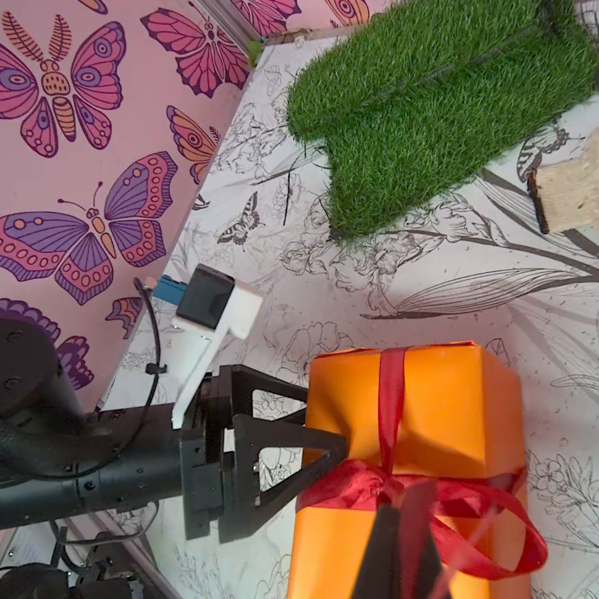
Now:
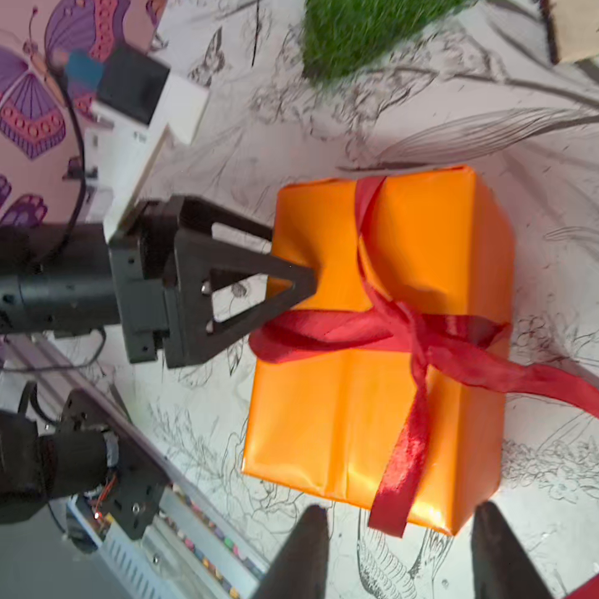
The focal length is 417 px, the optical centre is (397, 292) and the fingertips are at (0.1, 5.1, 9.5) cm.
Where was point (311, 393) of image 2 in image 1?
[346, 557]
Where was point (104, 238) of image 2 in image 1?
[173, 425]
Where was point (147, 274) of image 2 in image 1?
[208, 458]
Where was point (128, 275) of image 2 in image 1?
[193, 462]
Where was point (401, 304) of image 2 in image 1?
[424, 470]
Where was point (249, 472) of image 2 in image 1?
out of view
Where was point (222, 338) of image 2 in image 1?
[266, 510]
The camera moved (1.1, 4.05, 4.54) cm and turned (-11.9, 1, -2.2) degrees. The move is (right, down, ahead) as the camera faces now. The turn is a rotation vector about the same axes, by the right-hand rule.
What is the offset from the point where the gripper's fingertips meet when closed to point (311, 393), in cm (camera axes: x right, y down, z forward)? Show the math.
Match in image 1: (346, 557)
Lens distortion: small, but non-square pixels can throw off triangulation
Estimated depth ≈ 24.4 cm
Right of the camera ≈ -5.1 cm
Down from the camera ≈ 5.5 cm
From the fingertips = (right, down, depth) - fingertips = (-5.1, 5.5, 24.4) - (0.1, 5.1, 9.5) = (-5.2, 0.4, 14.9) cm
Would closing now pinch that exact spot? no
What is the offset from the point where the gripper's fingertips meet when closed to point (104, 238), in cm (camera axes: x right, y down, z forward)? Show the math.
Match in image 1: (173, 425)
Lens distortion: small, but non-square pixels can throw off triangulation
Estimated depth ≈ 22.3 cm
Right of the camera ≈ -15.7 cm
Down from the camera ≈ -2.7 cm
From the fingertips = (right, down, depth) - fingertips = (-15.7, -2.7, 22.3) - (0.1, 5.1, 9.5) = (-15.8, -7.8, 12.8) cm
Would closing now pinch that exact spot? no
